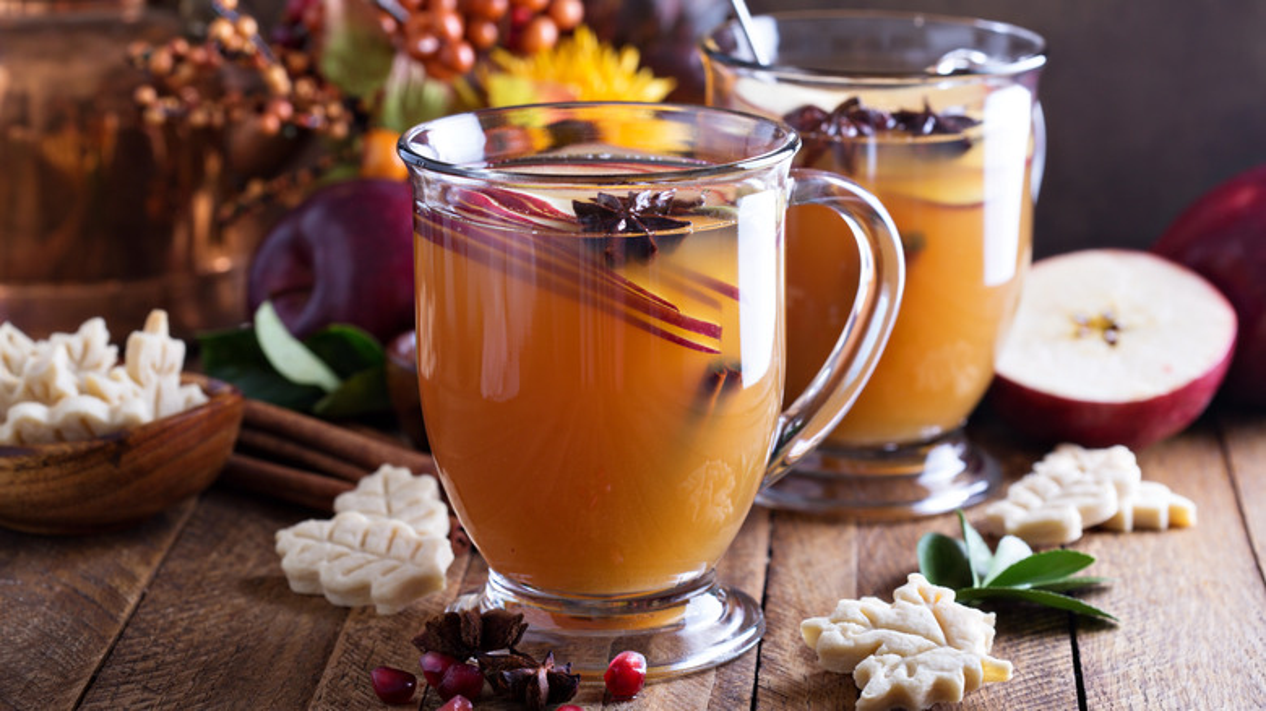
Give me the width of the clear glass mug at (619, 361), please. (in mm) No need to be exact.
108 millimetres.
How far away does the clear glass mug at (619, 361) sit from the point where this was shot (mm)? No need to be exact.
484 millimetres.
Tell me the width of the cinnamon stick at (333, 439) in the real world. (in mm) No need to be exact.
14 millimetres.
